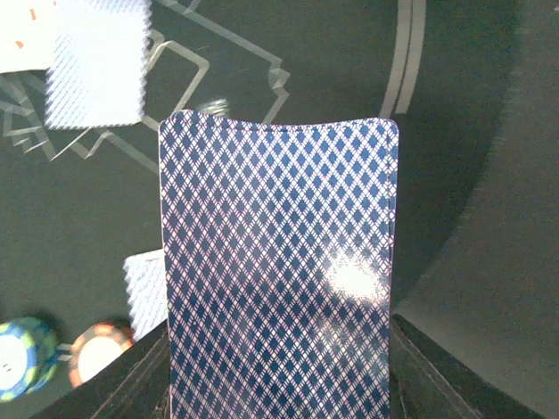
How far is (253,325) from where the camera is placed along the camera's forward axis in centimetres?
8.2

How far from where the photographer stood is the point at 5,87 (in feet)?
0.745

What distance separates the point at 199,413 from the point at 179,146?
6.4 centimetres

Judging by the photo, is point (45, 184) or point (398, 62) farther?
point (45, 184)

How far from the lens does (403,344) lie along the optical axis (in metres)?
0.076

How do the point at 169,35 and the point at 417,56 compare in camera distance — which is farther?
the point at 169,35

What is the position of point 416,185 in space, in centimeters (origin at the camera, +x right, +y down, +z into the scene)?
(6.6, -1.1, 16.8)

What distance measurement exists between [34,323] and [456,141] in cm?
24.8

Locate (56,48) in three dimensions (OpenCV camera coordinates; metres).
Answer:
(-0.141, -0.101, 0.216)

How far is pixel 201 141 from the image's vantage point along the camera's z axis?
0.084 meters

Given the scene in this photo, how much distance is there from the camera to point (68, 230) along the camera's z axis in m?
0.206

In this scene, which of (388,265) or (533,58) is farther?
(533,58)

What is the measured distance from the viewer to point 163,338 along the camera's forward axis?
3.06 inches

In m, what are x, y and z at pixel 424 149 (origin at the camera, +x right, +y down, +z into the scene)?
(0.070, -0.029, 0.169)

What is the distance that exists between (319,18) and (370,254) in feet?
0.499

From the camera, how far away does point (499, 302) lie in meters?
0.156

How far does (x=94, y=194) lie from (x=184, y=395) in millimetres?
161

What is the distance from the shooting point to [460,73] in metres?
0.169

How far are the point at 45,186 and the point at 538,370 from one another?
0.912 feet

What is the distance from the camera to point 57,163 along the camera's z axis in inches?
8.37

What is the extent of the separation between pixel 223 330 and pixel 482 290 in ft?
0.427

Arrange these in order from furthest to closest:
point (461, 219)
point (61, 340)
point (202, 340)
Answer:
point (61, 340) > point (461, 219) > point (202, 340)

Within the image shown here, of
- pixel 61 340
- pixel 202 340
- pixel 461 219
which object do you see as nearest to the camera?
pixel 202 340
